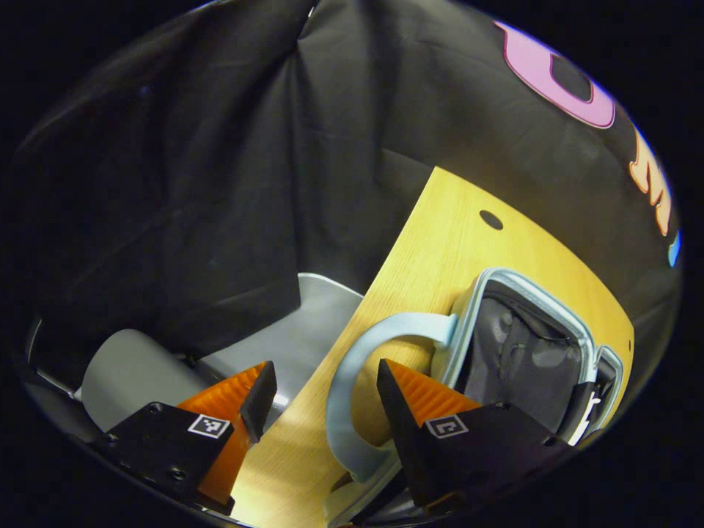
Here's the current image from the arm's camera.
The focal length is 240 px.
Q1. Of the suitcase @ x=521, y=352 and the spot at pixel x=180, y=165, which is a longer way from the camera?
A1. the spot at pixel x=180, y=165

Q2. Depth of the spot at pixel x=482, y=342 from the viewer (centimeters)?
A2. roughly 17.4 centimeters

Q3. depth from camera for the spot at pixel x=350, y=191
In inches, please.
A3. roughly 25.1 inches

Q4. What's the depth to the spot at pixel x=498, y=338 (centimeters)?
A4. roughly 18.3 centimeters

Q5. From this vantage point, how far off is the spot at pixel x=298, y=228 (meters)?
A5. roughly 0.783 meters

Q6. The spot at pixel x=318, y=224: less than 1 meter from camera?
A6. yes

